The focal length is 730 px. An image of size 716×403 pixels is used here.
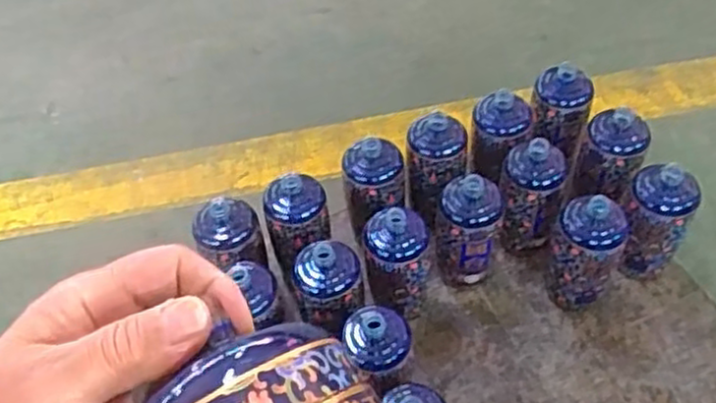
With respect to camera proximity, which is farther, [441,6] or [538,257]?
[441,6]

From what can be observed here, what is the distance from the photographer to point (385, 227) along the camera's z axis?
0.879 metres

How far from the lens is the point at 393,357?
0.785 metres

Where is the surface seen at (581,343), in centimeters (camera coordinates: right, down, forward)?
(29.2, 18.5, 95.5)

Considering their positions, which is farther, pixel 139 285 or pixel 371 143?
pixel 371 143

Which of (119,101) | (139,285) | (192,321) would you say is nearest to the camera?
(192,321)

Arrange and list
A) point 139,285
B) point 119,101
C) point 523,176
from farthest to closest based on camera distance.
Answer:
1. point 119,101
2. point 523,176
3. point 139,285

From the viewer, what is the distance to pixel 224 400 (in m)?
0.215

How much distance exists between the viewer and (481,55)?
59.42 inches

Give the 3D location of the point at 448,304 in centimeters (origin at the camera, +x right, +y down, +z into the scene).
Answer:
(12.4, 14.0, 100.1)

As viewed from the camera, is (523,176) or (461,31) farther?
(461,31)

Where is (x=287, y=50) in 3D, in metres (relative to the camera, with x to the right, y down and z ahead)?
(-0.142, -0.304, 1.477)

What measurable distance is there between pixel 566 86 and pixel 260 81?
0.661 meters

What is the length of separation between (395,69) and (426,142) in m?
0.538

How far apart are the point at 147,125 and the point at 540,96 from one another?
783 millimetres

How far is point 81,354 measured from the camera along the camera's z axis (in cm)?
24.2

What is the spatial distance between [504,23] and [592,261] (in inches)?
31.08

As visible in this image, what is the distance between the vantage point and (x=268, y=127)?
4.771ft

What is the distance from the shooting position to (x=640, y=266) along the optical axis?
3.180ft

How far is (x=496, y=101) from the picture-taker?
1.001 meters

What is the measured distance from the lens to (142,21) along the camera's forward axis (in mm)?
1597

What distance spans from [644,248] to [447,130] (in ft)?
0.971

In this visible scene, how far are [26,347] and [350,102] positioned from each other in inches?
49.40
